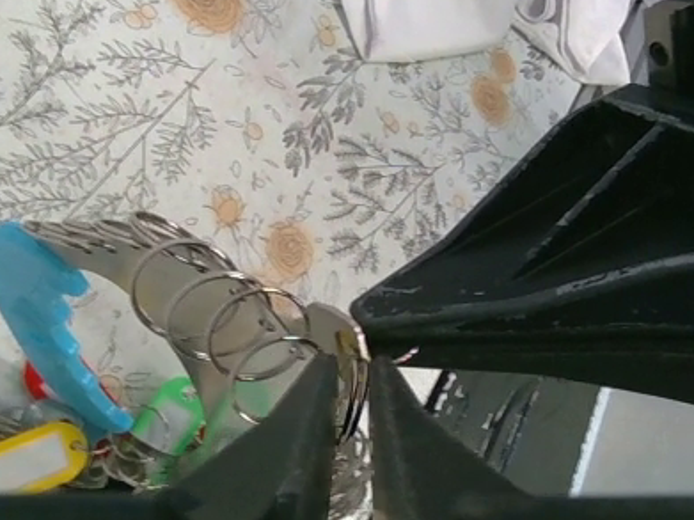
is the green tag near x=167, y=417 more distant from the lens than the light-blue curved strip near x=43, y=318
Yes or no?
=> Yes.
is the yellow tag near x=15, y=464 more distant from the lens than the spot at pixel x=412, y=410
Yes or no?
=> Yes.
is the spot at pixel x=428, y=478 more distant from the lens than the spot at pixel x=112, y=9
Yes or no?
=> No.
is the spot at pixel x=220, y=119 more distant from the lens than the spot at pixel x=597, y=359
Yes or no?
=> Yes.
